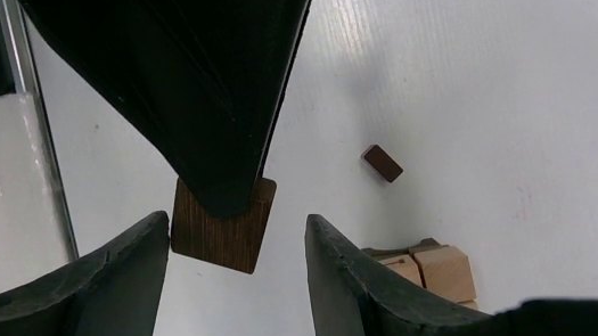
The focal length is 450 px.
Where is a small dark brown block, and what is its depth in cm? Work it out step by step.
Position in the image: (375, 156)
Edge pixels: (367, 149), (396, 178)
Size in pixels = √((396 − 367)² + (178 − 149)²) = 41 px
Actual size ≈ 3.1 cm
Distance = focal length × actual size / size in pixels = 450 × 3.1 / 41 = 34.0 cm
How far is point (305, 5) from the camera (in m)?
0.096
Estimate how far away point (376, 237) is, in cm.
37.4
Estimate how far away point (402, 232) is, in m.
0.370
